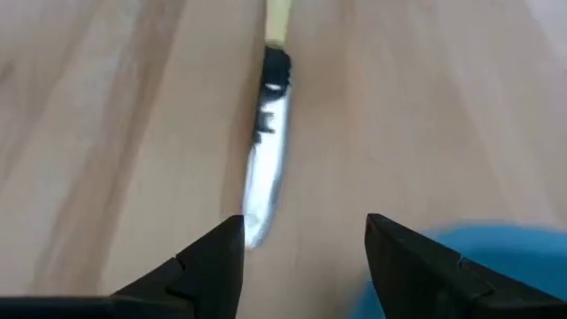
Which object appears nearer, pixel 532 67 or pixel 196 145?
pixel 196 145

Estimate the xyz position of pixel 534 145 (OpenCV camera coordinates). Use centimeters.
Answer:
(12.8, -0.7, 17.7)

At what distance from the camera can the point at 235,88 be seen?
16.9 centimetres

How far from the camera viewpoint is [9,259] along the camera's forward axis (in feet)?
0.370

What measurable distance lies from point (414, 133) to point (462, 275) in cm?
11.4

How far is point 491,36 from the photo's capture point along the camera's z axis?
22.3cm

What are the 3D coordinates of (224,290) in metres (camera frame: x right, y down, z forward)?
(-0.014, 0.030, 0.077)

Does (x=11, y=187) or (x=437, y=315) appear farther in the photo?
(x=11, y=187)

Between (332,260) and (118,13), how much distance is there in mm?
173

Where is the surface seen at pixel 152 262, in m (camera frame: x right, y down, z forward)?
(-0.048, 0.037, 0.119)

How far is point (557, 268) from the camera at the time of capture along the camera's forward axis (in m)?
0.120

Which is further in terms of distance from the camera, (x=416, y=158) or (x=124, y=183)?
(x=416, y=158)

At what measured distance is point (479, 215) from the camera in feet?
0.492

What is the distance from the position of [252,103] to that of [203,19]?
0.219 ft

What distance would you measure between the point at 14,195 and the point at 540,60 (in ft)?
0.942

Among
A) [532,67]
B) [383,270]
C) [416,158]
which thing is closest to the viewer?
[383,270]

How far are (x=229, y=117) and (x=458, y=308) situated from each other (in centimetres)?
12.2

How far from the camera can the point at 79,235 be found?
4.74 inches

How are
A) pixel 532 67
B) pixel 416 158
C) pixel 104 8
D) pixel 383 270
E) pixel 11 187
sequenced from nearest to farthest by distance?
pixel 383 270, pixel 11 187, pixel 416 158, pixel 104 8, pixel 532 67

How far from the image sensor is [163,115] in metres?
0.154

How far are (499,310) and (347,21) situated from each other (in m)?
0.191

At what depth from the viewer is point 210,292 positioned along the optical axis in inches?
2.61

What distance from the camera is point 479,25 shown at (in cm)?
22.7
